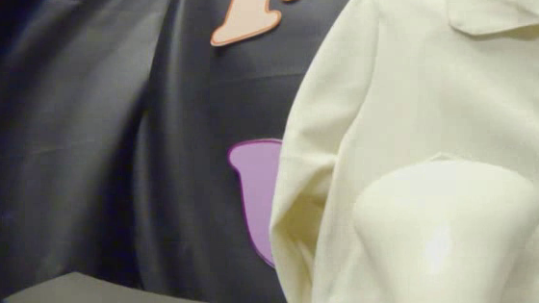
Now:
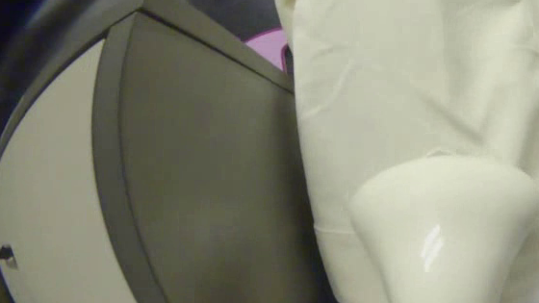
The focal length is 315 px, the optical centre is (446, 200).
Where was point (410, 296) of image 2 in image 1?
moved
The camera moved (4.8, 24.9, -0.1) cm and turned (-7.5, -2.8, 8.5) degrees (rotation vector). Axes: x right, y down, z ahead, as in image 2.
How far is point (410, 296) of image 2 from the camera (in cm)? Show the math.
Same point in image 1: it moved, so can't triangulate
Estimated depth ≈ 12.3 cm
